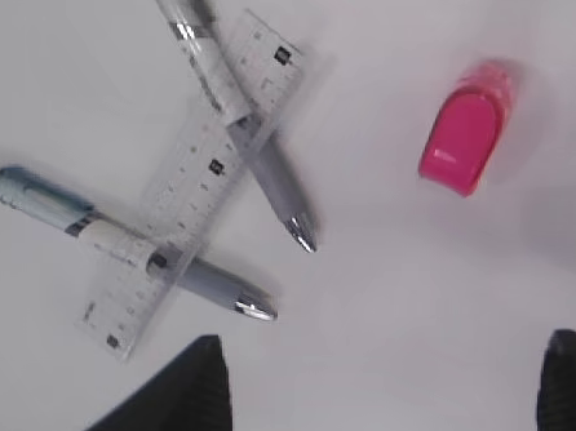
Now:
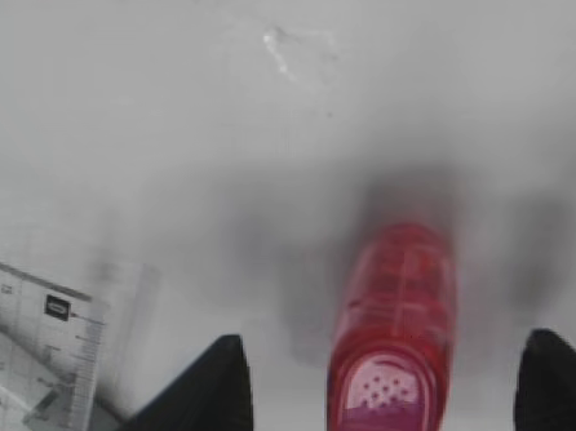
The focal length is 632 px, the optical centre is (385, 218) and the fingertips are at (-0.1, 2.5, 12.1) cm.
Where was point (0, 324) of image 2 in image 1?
[244, 57]
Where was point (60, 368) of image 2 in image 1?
[267, 95]
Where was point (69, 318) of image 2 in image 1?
[286, 63]
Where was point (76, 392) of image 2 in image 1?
[269, 114]
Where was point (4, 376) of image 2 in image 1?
[231, 92]
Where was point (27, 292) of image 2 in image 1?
[268, 40]
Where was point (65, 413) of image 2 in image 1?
[257, 126]
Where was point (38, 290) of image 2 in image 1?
[275, 41]
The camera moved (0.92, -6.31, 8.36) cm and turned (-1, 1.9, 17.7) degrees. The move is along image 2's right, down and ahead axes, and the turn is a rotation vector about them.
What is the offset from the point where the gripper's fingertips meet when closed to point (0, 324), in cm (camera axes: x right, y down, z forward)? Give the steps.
Same point in image 1: (244, 57)
Lens distortion: small
Without the rotation = (244, 57) rotated by (1, -1.9, -17.7) degrees = (177, 98)
Disparity in y = 98 - 324 = -226 px
Pixels from centre = 98 - 218 = -120 px
Depth = (focal length × move down - pixels from centre × move ahead) / disparity = (632 × (-6.31) - (-120) × 8.36) / (-226) = (-3987.92 - (-1003.2)) / (-226) = -2984.72 / (-226) = 13.2 cm
Right of the camera = (x - centre x) × depth / focal length = (0 - 385) × 13.2 / 632 = -8.0 cm
Down from the camera = (y - centre y) × depth / focal length = (324 - 218) × 13.2 / 632 = 2.2 cm
Offset = (right, down, depth) - fingertips = (-8.0, 2.2, 13.2) - (-0.1, 2.5, 12.1) = (-7.9, -0.3, 1.1) cm
Between the fingers? no
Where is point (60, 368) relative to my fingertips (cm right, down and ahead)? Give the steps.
Same point in image 1: (267, 95)
Lens distortion: small
Without the rotation = (267, 95) rotated by (1, -1.9, -17.7) degrees = (211, 128)
Disparity in y = 128 - 368 = -240 px
Pixels from centre = 128 - 218 = -90 px
Depth = (focal length × move down - pixels from centre × move ahead) / disparity = (632 × (-6.31) - (-90) × 8.36) / (-240) = (-3987.92 - (-752.4)) / (-240) = -3235.52 / (-240) = 13.5 cm
Right of the camera = (x - centre x) × depth / focal length = (60 - 385) × 13.5 / 632 = -6.9 cm
Down from the camera = (y - centre y) × depth / focal length = (368 - 218) × 13.5 / 632 = 3.2 cm
Offset = (right, down, depth) - fingertips = (-6.9, 3.2, 13.5) - (-0.1, 2.5, 12.1) = (-6.8, 0.7, 1.4) cm
Between the fingers? no
